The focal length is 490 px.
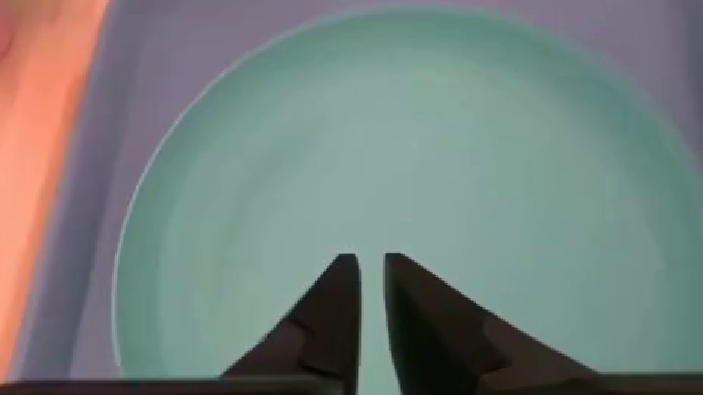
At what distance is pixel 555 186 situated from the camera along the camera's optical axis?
230 mm

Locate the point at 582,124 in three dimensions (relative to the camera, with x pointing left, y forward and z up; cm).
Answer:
(-10.6, 23.1, 3.4)

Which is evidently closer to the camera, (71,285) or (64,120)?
(71,285)

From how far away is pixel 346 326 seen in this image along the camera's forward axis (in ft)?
0.238

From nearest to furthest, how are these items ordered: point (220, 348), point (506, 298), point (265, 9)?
1. point (506, 298)
2. point (220, 348)
3. point (265, 9)

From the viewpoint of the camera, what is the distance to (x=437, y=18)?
0.241 metres

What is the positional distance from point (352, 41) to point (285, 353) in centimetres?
21.8

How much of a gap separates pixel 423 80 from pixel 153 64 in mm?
176

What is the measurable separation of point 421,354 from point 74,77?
1.103ft

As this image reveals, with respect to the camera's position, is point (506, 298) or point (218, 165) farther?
point (218, 165)

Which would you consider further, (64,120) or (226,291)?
(64,120)

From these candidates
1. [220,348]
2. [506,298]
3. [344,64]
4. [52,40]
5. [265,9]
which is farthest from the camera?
[52,40]

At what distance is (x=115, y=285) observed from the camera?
8.76 inches

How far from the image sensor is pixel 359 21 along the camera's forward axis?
250 mm

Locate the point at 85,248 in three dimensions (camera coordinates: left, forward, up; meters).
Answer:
(0.149, 0.265, -0.029)

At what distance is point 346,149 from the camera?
258mm

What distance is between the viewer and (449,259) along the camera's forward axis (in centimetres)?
23.0

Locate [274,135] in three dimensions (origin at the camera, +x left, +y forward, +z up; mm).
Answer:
(42, 266, 34)

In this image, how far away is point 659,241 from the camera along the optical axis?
20.9 cm

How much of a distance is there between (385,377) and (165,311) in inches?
4.24

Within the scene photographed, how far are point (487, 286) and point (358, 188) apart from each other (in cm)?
7.7

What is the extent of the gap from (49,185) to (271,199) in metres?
0.155

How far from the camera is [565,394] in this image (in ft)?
0.134
